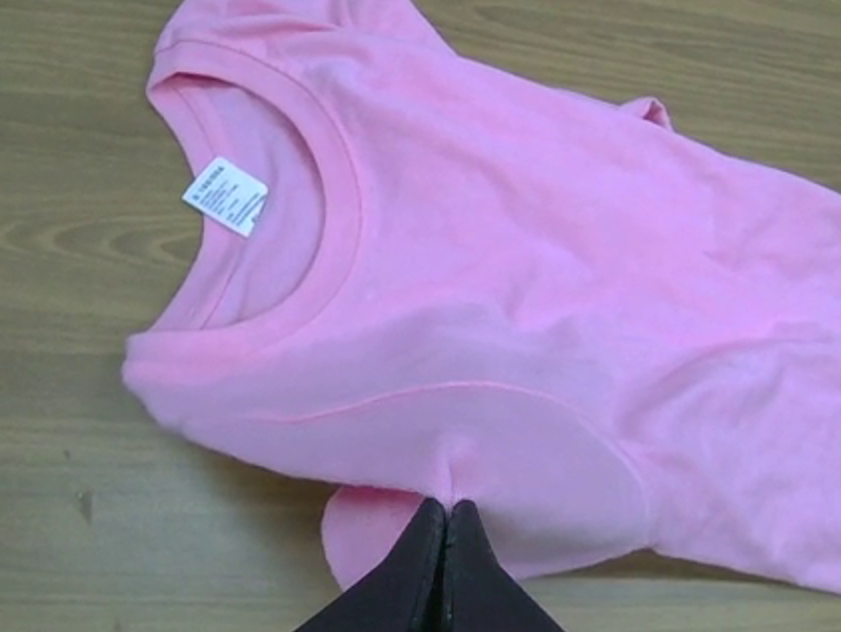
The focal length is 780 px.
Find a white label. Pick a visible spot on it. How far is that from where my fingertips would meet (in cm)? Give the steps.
Where the fingertips would meet: at (447, 516), depth ≈ 14.9 cm
White label: at (224, 193), depth ≈ 39.9 cm
Ahead = object depth - fingertip depth = 39.9 - 14.9 = 25.0 cm
Right of the fingertips ≈ -12.5 cm
Down from the fingertips ≈ -13.4 cm
Total distance = sqrt(ahead^2 + right^2 + down^2) = sqrt(25.0^2 + (-12.5)^2 + (-13.4)^2) = 31.0 cm
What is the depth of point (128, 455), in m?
0.362
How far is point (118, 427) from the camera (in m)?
0.364
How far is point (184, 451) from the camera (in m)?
0.369
